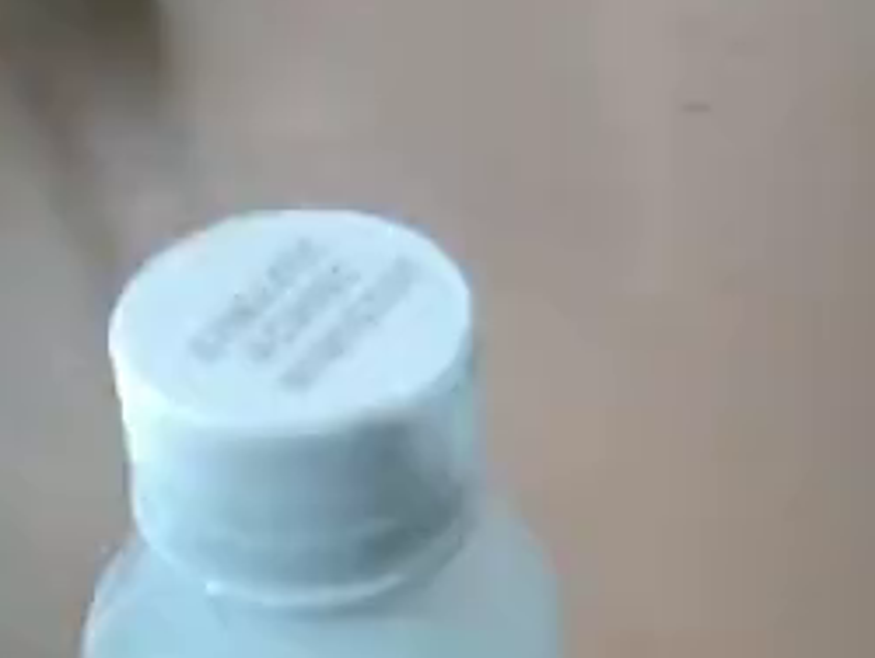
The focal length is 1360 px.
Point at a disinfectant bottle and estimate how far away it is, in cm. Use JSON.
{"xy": [327, 642], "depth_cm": 10.5}
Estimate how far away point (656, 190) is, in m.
0.289
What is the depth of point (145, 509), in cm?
10.6
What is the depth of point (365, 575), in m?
0.104
